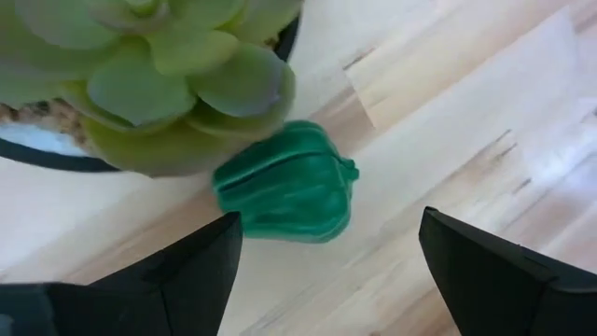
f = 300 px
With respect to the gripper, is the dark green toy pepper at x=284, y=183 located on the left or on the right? left
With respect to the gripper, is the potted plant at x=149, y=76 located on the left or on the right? left
